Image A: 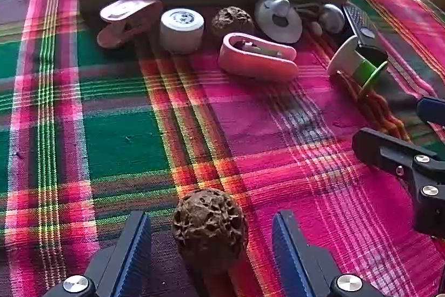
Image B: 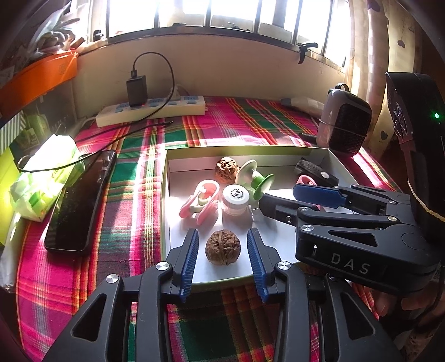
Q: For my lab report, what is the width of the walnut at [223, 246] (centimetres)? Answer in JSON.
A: {"estimate_cm": 2.7}
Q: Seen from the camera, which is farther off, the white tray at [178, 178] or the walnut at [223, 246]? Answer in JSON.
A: {"estimate": "white tray"}
